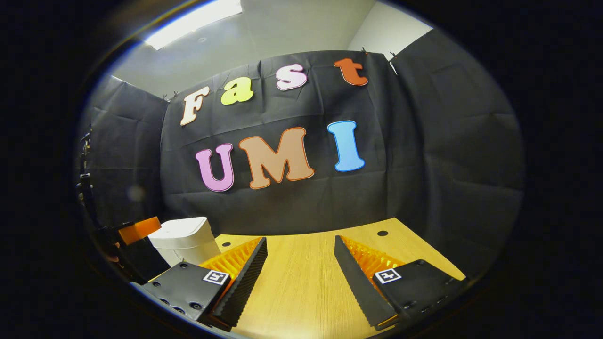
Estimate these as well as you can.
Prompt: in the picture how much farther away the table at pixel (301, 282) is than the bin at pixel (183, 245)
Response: 12.7 centimeters

